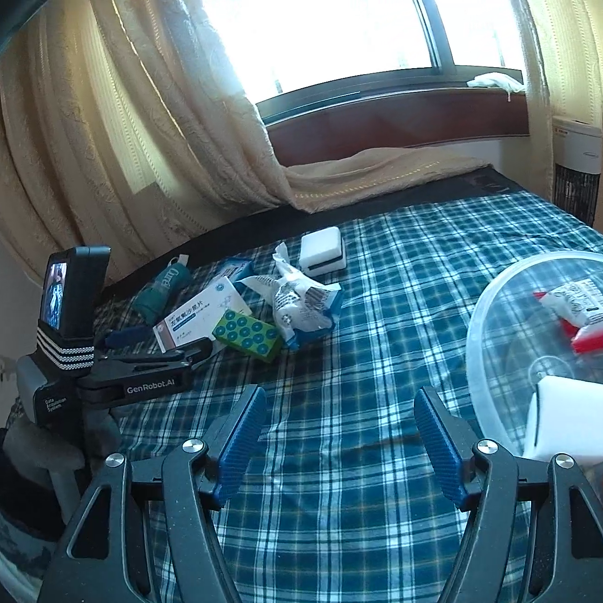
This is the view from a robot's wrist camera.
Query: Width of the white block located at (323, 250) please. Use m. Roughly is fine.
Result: 0.05m.
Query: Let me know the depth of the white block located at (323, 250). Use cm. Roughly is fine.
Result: 29cm.
